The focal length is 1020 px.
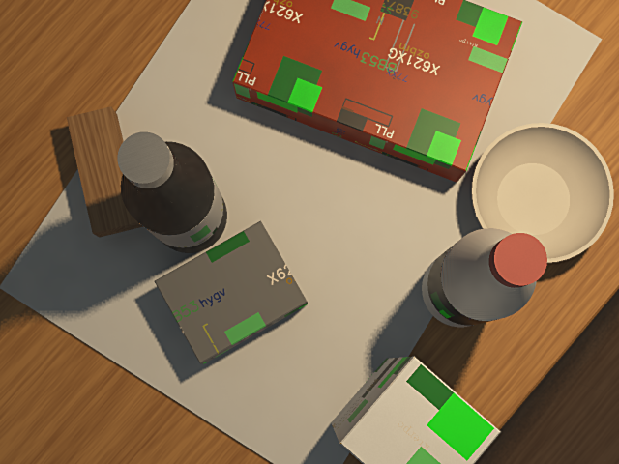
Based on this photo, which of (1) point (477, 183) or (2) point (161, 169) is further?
(1) point (477, 183)

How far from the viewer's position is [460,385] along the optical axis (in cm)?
79.8

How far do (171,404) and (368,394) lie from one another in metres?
0.19

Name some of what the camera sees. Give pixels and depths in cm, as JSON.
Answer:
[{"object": "bottle", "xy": [171, 192], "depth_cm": 62.9}]

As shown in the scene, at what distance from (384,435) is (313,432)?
0.21 metres

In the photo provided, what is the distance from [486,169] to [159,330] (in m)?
0.29

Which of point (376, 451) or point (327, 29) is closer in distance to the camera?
point (376, 451)

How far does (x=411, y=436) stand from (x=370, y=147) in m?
0.29

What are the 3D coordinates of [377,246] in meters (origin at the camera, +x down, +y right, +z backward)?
(0.011, 0.054, -0.809)

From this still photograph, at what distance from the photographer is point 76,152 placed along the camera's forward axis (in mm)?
792

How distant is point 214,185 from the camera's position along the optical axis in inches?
27.51

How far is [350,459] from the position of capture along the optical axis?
2.592 ft

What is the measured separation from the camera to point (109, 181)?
31.06 inches

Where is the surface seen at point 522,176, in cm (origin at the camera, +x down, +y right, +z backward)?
(-4.4, 17.0, -81.2)

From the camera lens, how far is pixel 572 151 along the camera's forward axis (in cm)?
80.0

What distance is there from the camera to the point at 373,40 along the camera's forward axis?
2.558 ft

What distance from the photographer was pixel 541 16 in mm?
834
